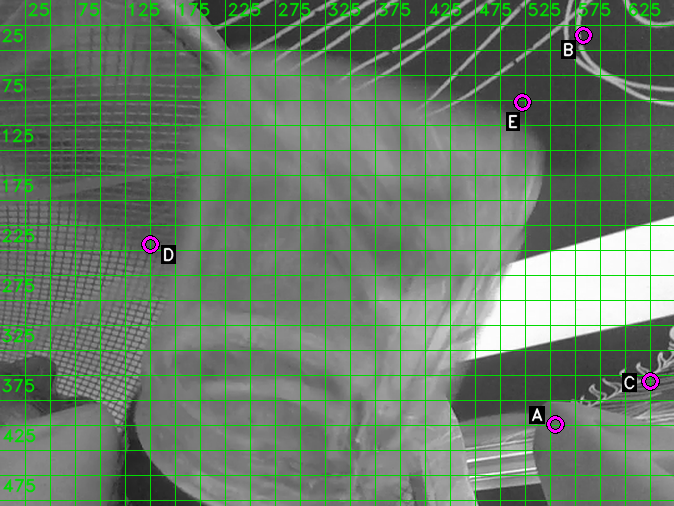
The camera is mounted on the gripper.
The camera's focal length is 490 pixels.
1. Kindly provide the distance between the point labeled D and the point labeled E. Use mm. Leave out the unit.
168
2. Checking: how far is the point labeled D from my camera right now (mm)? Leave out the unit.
186
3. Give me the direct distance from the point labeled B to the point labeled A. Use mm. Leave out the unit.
165
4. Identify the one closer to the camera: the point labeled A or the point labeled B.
point labeled A
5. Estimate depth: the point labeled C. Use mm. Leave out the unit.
465
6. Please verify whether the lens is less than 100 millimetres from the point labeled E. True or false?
False
